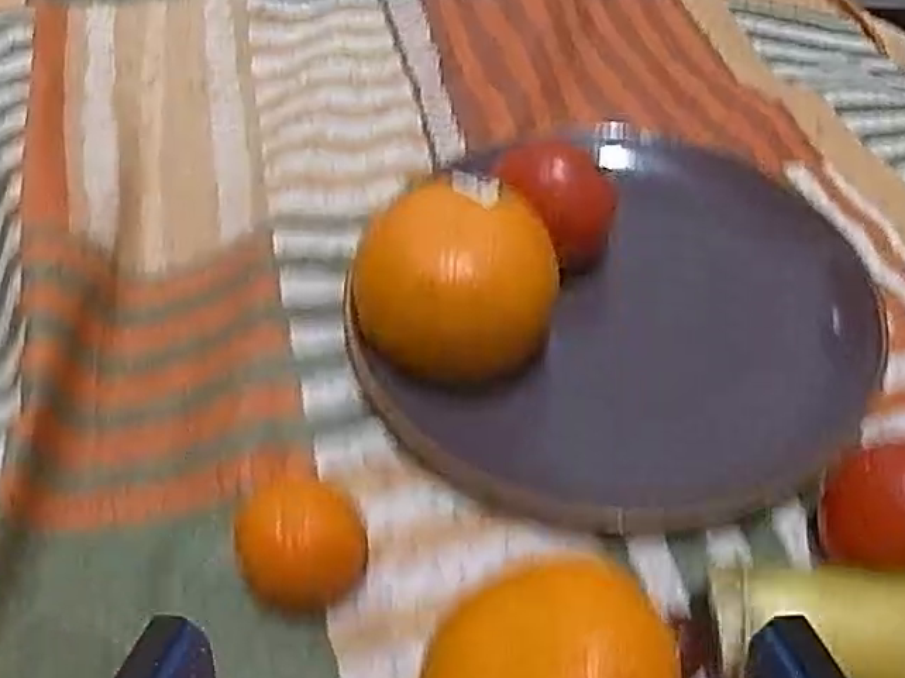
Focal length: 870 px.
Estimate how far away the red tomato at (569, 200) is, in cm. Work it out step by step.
Real size: about 4.8 cm
Endpoints: (530, 143), (604, 251)
Size in pixels = sqrt((604 - 530)^2 + (251 - 143)^2) = 131 px
Depth = focal length * real size / size in pixels = 870 * 4.8 / 131 = 31.9 cm
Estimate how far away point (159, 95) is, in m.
0.39
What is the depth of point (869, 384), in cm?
27.5
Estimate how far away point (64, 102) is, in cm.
34.8
